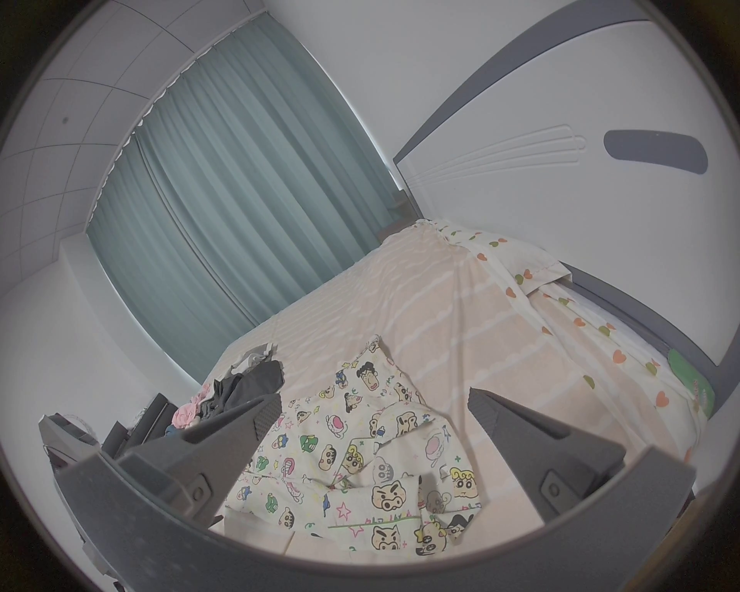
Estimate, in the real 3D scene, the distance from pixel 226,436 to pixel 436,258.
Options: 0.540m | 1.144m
0.540m
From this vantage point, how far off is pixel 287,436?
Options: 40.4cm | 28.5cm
40.4cm
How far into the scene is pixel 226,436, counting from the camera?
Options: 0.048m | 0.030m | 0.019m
0.048m
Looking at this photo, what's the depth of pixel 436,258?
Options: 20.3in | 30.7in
20.3in
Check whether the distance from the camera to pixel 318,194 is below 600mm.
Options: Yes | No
No
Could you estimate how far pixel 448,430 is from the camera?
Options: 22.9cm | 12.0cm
22.9cm
